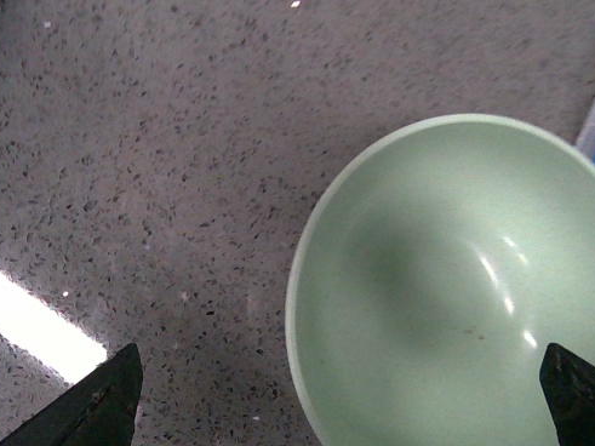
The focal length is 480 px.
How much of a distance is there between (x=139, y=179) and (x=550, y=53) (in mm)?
202

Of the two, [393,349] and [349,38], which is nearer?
[393,349]

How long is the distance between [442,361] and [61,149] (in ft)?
0.568

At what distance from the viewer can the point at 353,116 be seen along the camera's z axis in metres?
0.213

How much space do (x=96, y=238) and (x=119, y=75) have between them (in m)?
0.066

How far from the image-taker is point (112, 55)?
19.6 cm

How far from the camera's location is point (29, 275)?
178 mm

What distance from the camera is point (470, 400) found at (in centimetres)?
18.5

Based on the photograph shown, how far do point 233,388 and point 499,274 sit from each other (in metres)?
0.118

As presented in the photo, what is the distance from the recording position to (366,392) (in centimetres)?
18.3

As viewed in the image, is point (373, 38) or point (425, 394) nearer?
point (425, 394)

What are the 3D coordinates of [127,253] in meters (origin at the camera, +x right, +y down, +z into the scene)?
(-0.066, 0.012, 0.186)

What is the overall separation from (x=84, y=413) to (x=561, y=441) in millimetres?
89

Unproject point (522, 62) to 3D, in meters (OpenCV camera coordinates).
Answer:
(0.108, -0.077, 0.234)

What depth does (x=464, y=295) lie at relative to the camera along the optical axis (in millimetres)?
201

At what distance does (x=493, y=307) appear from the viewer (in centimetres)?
19.8

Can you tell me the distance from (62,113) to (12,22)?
0.132 feet

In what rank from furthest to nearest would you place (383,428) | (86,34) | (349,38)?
(349,38) > (86,34) > (383,428)

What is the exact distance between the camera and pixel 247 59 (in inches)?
8.16

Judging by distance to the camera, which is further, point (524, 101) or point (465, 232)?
point (524, 101)

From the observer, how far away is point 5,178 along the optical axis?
181 millimetres

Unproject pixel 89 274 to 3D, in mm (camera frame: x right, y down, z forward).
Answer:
(-80, 20, 182)

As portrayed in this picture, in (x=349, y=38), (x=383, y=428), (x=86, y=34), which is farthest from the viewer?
(x=349, y=38)
